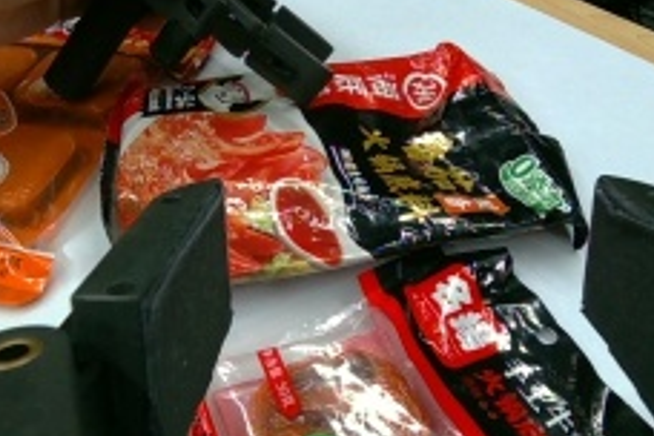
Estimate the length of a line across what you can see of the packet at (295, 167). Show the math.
Physical span ≈ 22.1 cm
Endpoints: (103, 188), (554, 140)
Span in the image = sqrt((554 - 103)^2 + (188 - 140)^2) = 454 px
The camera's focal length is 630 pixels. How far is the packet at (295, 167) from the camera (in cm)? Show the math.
Depth = focal length * physical span / span in the image = 630 * 22.1 / 454 = 30.7 cm
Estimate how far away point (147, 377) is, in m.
0.07
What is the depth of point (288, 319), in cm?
26.3
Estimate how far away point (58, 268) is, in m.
0.28
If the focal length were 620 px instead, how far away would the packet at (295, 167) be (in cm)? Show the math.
Depth = focal length * physical span / span in the image = 620 * 22.1 / 454 = 30.2 cm
